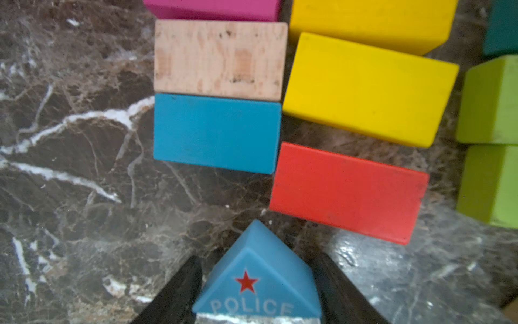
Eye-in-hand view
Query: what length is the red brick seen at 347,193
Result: Approximately 60 millimeters
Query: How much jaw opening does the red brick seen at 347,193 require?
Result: Approximately 29 millimeters
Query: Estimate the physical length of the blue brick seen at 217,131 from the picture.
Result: Approximately 59 millimeters
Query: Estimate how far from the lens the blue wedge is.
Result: Approximately 72 millimeters
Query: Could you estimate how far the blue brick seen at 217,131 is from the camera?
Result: Approximately 82 millimeters
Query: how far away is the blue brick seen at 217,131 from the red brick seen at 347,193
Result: Approximately 62 millimeters
